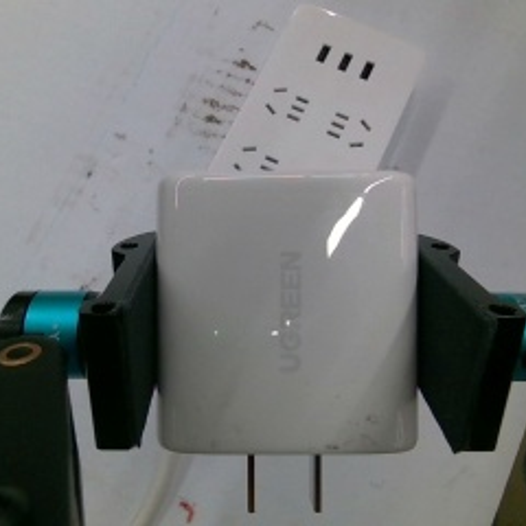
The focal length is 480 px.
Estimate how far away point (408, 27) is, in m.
0.321
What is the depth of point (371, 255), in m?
0.089
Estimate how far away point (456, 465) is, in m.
0.255
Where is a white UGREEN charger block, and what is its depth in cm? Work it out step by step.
Pixel: (286, 248)
Opposite edges: (287, 176), (287, 452)
Size in pixels = 452 - 176 = 276 px
Actual size: about 5.2 cm
Distance = focal length * actual size / size in pixels = 480 * 5.2 / 276 = 9.0 cm
